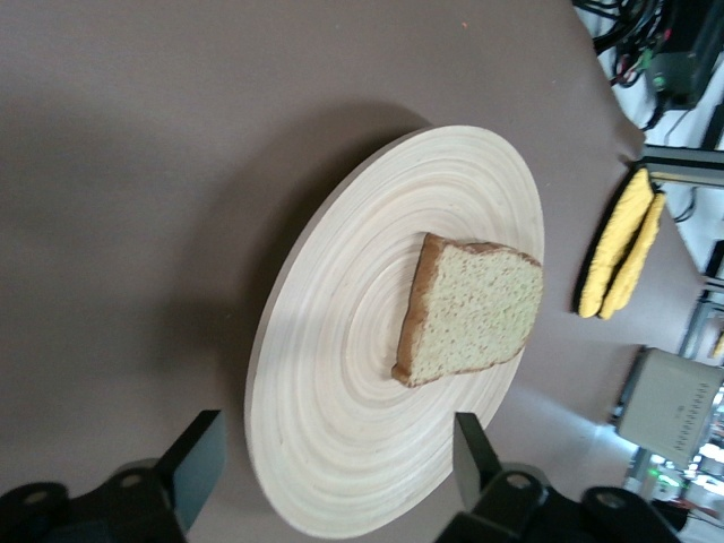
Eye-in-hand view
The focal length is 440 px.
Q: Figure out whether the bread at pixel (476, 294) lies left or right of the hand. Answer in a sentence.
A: Relative to the end effector, the bread at pixel (476, 294) falls on the right.
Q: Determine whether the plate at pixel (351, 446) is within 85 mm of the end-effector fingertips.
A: nope
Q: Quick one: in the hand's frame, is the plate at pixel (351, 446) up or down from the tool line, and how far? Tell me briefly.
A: Go 0.075 m down.
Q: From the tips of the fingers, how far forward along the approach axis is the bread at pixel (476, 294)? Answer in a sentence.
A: Looking down the gripper's axis, the fingertips are behind the bread at pixel (476, 294) by 0.186 m.
